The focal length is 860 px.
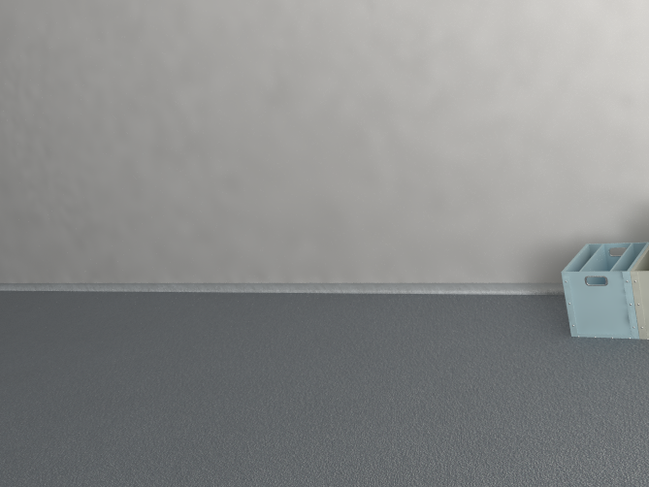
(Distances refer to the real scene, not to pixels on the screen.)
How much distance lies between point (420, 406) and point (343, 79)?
1.25m

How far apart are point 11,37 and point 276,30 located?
1488mm

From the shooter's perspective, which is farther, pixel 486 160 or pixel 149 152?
pixel 149 152

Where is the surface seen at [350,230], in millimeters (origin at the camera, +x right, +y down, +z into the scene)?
(96, -49, 3176)

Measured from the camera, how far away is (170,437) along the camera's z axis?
237cm

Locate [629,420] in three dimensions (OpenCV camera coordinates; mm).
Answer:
(680, 394, 1968)

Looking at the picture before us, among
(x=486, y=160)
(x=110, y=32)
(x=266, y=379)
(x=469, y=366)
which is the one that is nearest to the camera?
(x=469, y=366)

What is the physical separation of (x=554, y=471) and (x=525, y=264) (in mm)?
1107

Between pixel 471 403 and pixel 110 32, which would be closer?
pixel 471 403

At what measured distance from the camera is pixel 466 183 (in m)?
2.86

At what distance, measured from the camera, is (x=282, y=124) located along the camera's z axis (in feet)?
10.4

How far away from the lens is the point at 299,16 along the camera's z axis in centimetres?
299

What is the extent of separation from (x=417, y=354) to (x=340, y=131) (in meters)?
0.91

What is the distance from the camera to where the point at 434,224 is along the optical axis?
9.78ft

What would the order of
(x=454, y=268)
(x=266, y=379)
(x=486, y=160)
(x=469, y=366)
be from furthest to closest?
(x=454, y=268)
(x=486, y=160)
(x=266, y=379)
(x=469, y=366)

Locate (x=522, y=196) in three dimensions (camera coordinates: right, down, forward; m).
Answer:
(0.63, -0.15, 2.77)

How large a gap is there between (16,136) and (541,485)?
3.11 m

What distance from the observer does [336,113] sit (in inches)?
120

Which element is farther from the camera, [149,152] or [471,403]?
[149,152]

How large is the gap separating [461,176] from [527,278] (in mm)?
401

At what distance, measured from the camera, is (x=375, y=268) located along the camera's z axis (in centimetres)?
317

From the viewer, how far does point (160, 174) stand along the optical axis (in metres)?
3.61

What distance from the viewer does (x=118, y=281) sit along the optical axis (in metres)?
3.98
